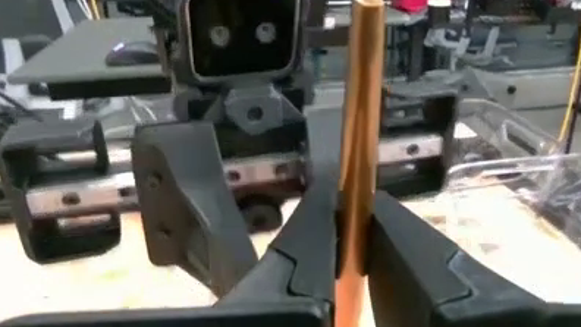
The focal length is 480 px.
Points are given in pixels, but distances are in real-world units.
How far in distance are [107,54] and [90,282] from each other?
62.8cm

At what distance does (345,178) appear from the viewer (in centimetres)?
9.4

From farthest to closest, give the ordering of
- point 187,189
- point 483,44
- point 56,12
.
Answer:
1. point 483,44
2. point 56,12
3. point 187,189

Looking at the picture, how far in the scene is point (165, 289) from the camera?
1.477 feet

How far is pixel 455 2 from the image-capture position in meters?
2.248

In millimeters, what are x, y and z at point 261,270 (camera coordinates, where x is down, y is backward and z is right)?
(15, -69, -4)

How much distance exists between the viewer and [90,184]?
183mm

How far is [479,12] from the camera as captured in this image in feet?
6.749

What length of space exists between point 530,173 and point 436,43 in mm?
2960

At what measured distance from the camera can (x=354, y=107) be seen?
0.089 m

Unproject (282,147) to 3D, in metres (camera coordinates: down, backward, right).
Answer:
(-0.007, -0.199, -0.003)

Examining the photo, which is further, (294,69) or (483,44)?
(483,44)

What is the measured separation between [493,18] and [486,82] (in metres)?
1.471

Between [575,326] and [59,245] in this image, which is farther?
[59,245]

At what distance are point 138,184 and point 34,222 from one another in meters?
0.046

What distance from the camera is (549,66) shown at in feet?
11.392

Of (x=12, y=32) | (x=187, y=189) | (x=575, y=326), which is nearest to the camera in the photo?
(x=575, y=326)

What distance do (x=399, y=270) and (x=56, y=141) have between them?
150 mm

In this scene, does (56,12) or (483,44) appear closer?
(56,12)

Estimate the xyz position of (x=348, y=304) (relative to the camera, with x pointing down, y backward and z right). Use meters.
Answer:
(0.028, -0.096, 0.012)

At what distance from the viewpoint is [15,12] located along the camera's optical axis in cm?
195.0

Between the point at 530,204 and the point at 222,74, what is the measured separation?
16.37 inches

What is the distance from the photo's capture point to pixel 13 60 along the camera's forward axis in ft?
6.786
